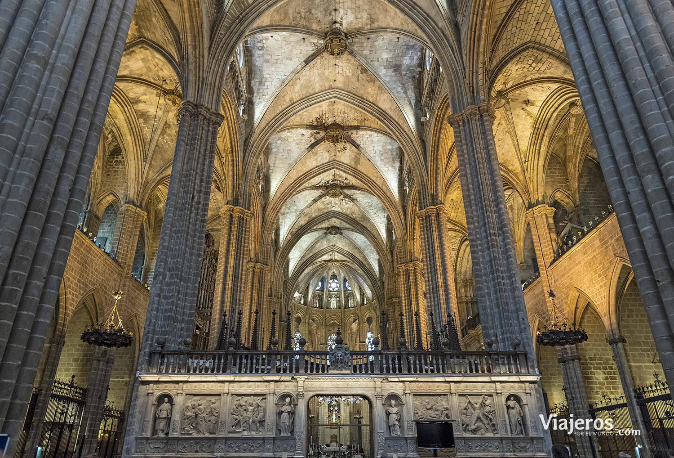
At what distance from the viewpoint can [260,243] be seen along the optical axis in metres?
26.3

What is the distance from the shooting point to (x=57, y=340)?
14.7m

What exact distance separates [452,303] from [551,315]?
3.65 metres

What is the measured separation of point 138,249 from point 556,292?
19.6 m

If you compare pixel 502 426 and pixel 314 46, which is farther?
pixel 314 46

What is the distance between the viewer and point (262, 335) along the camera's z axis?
24422 millimetres

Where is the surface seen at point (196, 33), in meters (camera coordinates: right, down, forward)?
(-4.50, -6.23, 14.64)

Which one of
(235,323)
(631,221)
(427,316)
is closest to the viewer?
(631,221)

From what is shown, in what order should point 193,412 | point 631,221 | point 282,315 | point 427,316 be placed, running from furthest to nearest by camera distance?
1. point 282,315
2. point 427,316
3. point 193,412
4. point 631,221

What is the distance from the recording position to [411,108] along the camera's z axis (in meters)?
21.8

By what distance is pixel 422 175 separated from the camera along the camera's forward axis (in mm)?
21078

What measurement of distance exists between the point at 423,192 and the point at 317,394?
13.1m

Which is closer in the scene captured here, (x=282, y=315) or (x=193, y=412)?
(x=193, y=412)

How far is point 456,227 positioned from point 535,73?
11.9m

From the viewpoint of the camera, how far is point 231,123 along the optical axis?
19266 millimetres

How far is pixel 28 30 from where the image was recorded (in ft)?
20.5

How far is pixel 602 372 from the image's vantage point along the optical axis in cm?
1641

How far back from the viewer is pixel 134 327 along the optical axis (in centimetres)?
2034

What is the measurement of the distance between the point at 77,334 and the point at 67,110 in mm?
14293

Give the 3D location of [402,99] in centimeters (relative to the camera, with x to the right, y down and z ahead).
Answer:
(311, -613, 2169)

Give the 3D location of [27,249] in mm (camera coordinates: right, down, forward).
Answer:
(-3855, 260, 5707)

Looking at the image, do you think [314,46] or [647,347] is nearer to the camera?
[647,347]

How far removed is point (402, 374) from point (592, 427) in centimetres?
936
